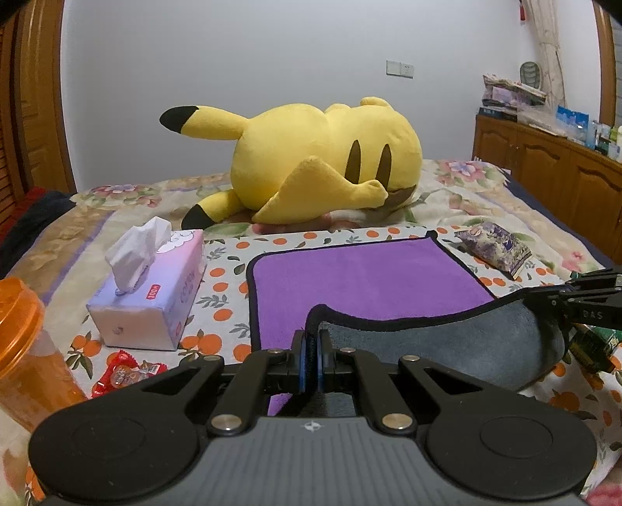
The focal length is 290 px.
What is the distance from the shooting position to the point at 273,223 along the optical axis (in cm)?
49.6

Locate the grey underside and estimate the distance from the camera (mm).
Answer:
[447,343], 207 mm

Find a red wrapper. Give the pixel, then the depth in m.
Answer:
(121,374), 0.198 m

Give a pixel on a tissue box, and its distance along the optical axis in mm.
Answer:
[152,296], 227 mm

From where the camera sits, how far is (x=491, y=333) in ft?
0.688

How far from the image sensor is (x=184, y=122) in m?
0.429

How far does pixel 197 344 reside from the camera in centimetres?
25.6

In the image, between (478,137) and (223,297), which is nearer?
(223,297)

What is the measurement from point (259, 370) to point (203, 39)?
1633 millimetres

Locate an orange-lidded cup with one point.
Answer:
(23, 350)

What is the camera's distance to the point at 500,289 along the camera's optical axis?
33.3 centimetres

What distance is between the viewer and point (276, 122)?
1.531ft

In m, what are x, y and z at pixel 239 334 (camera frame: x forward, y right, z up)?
(0.270, -0.072, -0.062)

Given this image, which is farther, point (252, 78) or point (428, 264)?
point (252, 78)

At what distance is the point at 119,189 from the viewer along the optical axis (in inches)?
26.16

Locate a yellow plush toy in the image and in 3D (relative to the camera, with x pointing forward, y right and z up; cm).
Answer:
(323,164), at (41.0, 1.4, 15.7)

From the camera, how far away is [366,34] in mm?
1165

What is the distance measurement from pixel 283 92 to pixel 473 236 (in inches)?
51.70

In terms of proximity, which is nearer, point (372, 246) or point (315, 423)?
point (315, 423)

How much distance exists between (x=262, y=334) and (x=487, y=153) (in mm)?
1858

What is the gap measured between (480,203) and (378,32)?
4.047 feet

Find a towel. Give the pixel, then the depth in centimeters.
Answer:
[366, 280], 34.5 centimeters

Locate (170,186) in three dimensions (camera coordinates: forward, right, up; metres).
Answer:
(0.716, -0.403, 0.233)
